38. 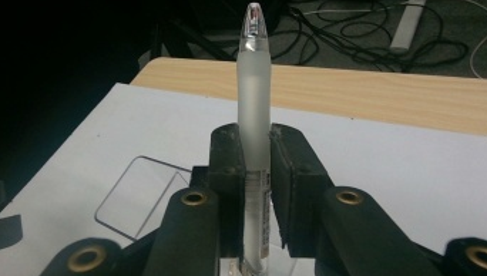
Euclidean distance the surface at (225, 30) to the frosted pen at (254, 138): 169.6 centimeters
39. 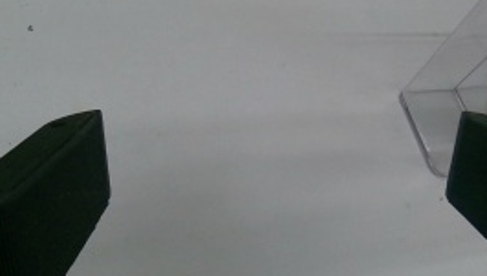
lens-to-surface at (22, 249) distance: 6.7 centimeters
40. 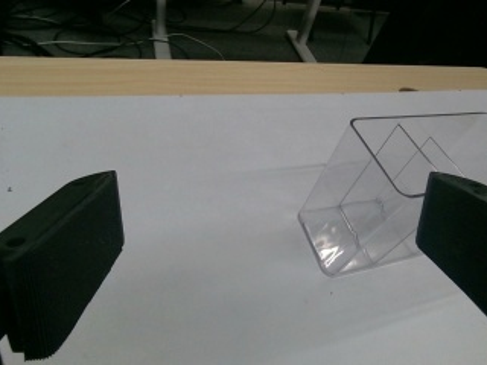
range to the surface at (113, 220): 8.9 centimeters
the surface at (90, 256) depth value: 7.9 centimeters
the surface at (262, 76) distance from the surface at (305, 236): 24.9 centimeters
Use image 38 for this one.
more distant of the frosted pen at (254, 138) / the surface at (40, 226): the surface at (40, 226)
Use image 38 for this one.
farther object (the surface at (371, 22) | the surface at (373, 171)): the surface at (371, 22)
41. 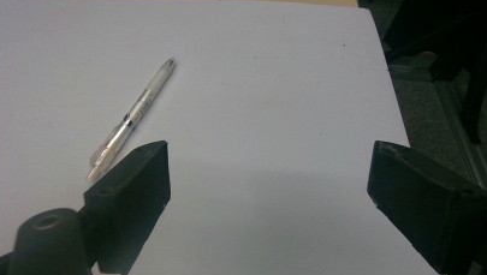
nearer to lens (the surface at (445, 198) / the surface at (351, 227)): the surface at (445, 198)
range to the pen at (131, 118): 22.8 centimeters
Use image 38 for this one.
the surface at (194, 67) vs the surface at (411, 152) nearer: the surface at (411, 152)
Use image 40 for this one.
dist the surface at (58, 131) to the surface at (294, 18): 197.1 centimeters
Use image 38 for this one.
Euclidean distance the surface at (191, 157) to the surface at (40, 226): 21.2 centimeters
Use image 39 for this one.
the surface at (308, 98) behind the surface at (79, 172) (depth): 14.7 centimeters
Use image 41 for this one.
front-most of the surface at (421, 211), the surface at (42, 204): the surface at (421, 211)
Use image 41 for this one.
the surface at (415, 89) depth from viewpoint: 122.4 centimeters
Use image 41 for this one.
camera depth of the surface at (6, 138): 23.0 centimeters
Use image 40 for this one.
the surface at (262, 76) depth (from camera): 43.2 centimeters
